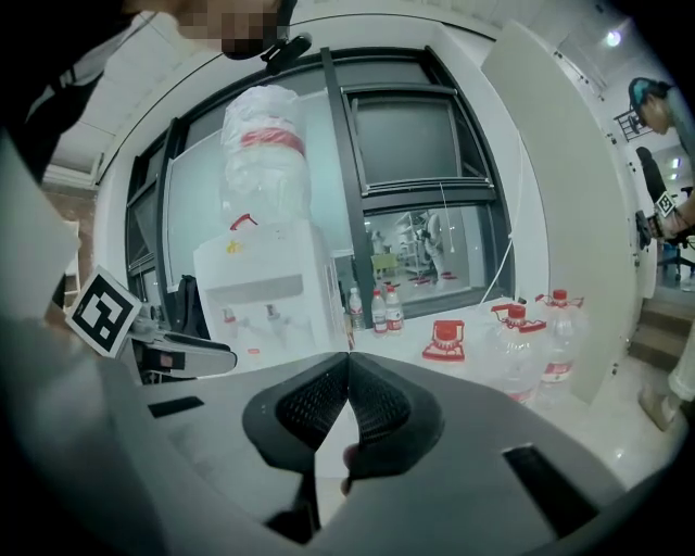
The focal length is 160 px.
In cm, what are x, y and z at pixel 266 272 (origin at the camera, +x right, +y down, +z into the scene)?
(-15.9, -0.2, 29.8)

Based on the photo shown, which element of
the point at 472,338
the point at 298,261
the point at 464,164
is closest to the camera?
the point at 298,261

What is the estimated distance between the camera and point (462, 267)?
1007mm

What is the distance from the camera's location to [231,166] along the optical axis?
308 mm

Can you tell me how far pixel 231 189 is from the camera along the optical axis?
319 mm

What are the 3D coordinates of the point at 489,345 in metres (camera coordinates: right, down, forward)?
(0.500, 0.261, 0.456)

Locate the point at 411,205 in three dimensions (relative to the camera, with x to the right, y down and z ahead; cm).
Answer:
(37.0, -40.4, 91.4)

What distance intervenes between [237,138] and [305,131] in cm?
20.2

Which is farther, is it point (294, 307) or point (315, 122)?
point (315, 122)

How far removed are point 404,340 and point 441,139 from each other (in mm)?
1288

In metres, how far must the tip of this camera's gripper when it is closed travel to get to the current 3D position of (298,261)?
0.220

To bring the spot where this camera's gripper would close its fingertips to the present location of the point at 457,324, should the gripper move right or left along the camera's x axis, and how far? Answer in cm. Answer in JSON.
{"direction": "right", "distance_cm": 36.2}

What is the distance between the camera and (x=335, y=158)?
34.02 inches

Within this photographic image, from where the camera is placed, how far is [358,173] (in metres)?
0.783

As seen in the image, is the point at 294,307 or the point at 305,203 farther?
the point at 305,203

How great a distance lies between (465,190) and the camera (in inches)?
29.98

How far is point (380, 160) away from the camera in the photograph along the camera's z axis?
0.903 metres

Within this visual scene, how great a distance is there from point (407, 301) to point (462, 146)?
3.846ft

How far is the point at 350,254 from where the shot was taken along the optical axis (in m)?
0.923

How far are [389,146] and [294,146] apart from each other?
2.674 ft

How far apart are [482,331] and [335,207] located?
954 millimetres

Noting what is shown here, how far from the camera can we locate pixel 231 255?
0.297 metres

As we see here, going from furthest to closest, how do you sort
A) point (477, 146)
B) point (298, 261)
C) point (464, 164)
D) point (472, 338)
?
point (464, 164), point (477, 146), point (472, 338), point (298, 261)

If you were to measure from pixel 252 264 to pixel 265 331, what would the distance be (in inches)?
5.90

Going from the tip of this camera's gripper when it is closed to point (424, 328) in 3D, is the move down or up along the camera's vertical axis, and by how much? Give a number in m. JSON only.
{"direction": "down", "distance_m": 0.210}

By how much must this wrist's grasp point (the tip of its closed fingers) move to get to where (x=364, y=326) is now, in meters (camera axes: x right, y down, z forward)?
(0.086, 0.226, 0.731)

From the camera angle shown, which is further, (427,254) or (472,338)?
(427,254)
